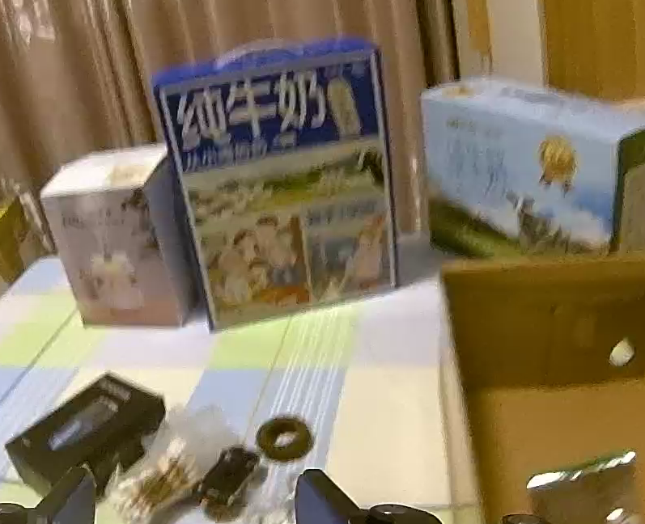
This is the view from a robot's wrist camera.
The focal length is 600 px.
Q1. Does the spot at (217, 223) lie farther from the camera than the spot at (90, 144)?
Options: Yes | No
A1. No

Q2. i need the depth for the spot at (122, 251)
Options: 21.6 centimetres | 37.0 centimetres | 63.4 centimetres | 12.6 centimetres
A2. 63.4 centimetres

Q3. Camera distance of the spot at (273, 408)?
Options: 117.3 centimetres | 54.2 centimetres
A3. 54.2 centimetres

Q4. Straight-line distance, the spot at (574, 359) to the spot at (122, 251)?
Options: 22.1 centimetres | 10.4 centimetres | 47.0 centimetres | 4.9 centimetres
A4. 47.0 centimetres

Q5. Tell me: the spot at (276, 356) or the spot at (574, 359), which is nearer the camera?
Options: the spot at (276, 356) | the spot at (574, 359)
A5. the spot at (574, 359)

Q6. How far is the spot at (301, 135) from where the picture was taken?
Options: 19.8 centimetres | 103.0 centimetres | 59.5 centimetres | 34.3 centimetres
A6. 59.5 centimetres

Q7. From the spot at (276, 356), how far is the spot at (90, 144)?
Options: 189.2 centimetres | 131.4 centimetres
A7. 131.4 centimetres

